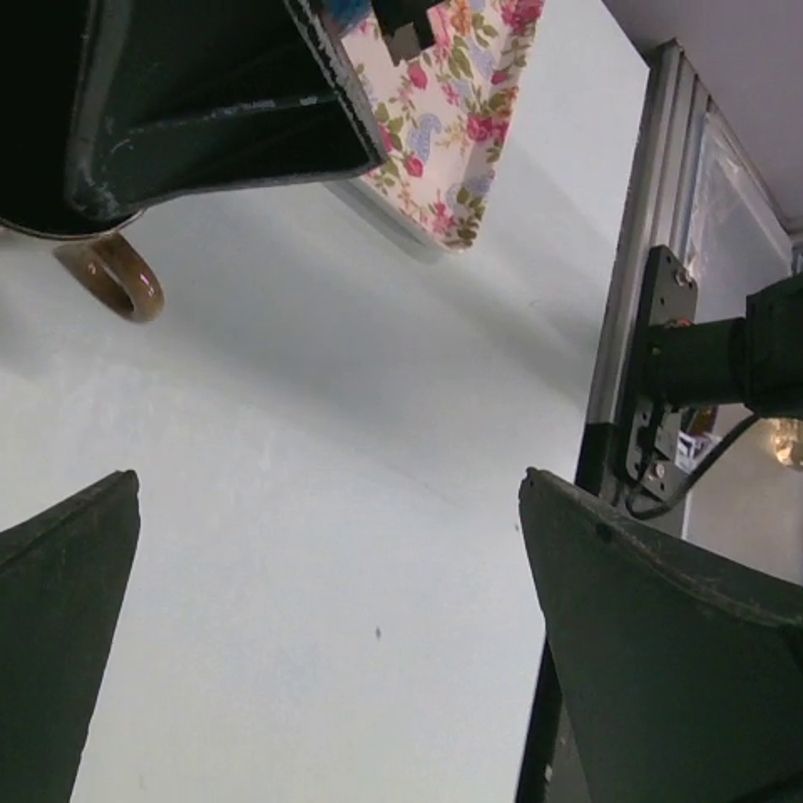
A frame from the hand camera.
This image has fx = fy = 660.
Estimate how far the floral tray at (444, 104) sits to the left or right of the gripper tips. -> right: 0.066 meters
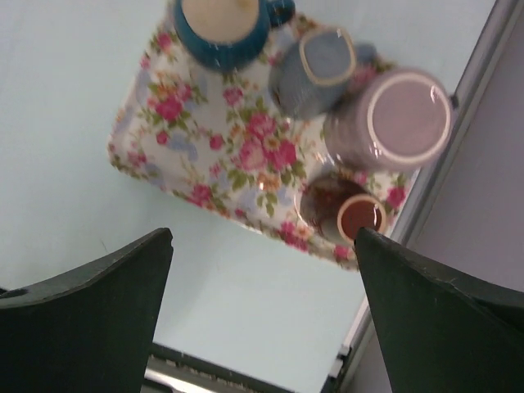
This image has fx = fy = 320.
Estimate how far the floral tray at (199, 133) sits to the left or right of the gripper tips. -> left: 0.066 meters
